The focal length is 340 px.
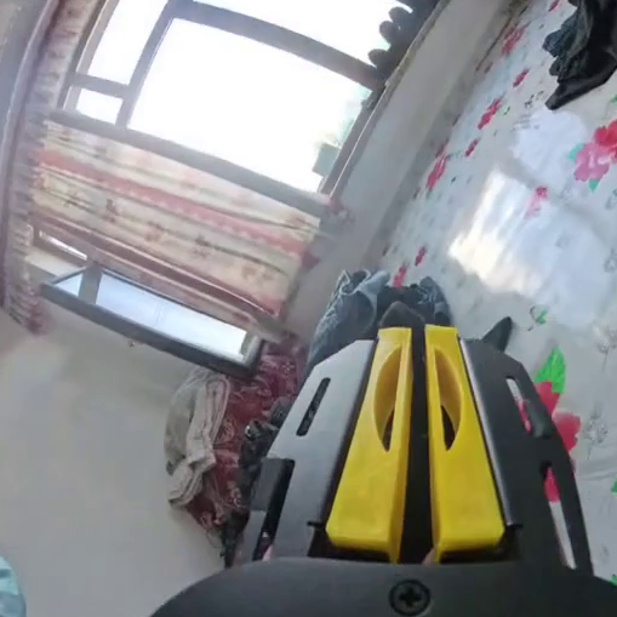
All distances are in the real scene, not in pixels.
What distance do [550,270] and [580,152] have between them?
0.319 m

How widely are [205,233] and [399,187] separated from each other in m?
1.307

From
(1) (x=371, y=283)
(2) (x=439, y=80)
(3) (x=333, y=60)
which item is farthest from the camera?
(3) (x=333, y=60)

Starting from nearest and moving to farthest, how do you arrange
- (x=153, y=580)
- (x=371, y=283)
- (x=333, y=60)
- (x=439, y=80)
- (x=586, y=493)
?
1. (x=586, y=493)
2. (x=371, y=283)
3. (x=153, y=580)
4. (x=439, y=80)
5. (x=333, y=60)

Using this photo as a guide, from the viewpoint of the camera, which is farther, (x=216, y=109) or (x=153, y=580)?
(x=216, y=109)

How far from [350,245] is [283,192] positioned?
565 mm

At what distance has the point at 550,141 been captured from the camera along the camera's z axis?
2.286ft

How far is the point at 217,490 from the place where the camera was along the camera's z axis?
5.466ft

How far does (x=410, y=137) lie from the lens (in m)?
1.952

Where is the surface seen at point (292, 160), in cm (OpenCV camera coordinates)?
(-15.0, -107.5, 240.3)

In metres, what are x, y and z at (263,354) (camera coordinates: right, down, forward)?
(-0.330, 0.326, 2.467)

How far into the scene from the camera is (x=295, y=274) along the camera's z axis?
235.9cm

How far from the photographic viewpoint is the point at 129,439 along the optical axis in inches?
83.53

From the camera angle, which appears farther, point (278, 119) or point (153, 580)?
point (278, 119)

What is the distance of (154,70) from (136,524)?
3.051 metres

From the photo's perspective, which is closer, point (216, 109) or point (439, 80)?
point (439, 80)

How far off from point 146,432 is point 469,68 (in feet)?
10.742

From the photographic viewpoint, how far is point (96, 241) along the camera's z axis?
230.1 centimetres

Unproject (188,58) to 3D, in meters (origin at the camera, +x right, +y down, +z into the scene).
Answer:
(-1.015, -1.866, 2.182)

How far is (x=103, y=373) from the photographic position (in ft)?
8.285

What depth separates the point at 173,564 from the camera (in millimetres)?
1491

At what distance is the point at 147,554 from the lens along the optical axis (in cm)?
147.4

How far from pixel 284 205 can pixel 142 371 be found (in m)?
1.793
